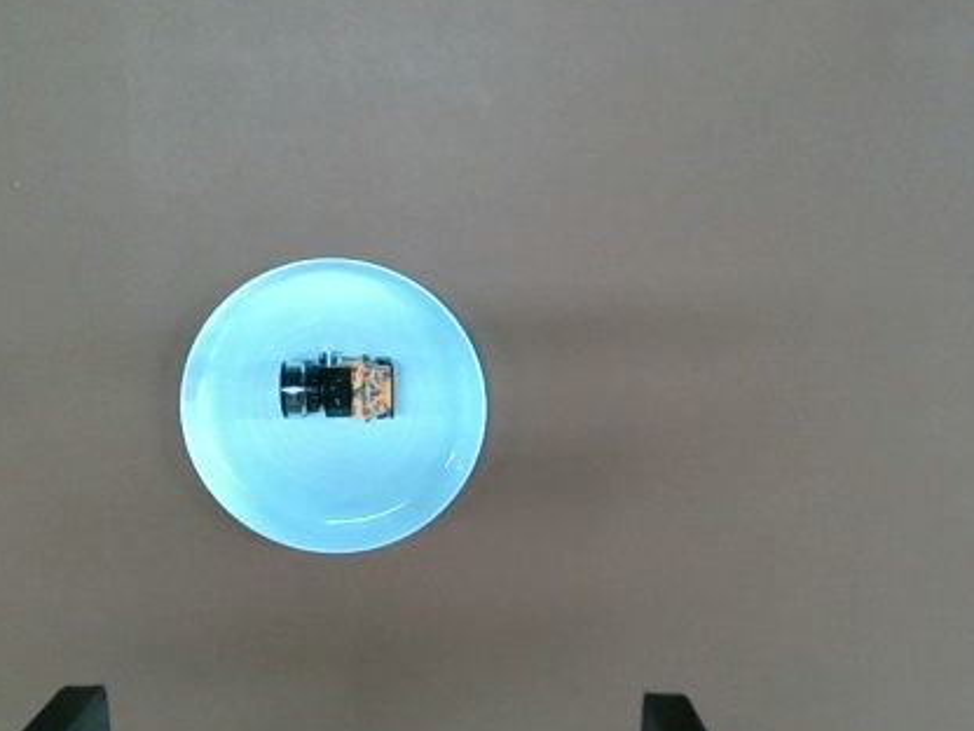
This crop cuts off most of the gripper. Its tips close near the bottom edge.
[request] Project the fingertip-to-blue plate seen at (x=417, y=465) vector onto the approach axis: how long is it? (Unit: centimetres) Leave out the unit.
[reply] 41.0
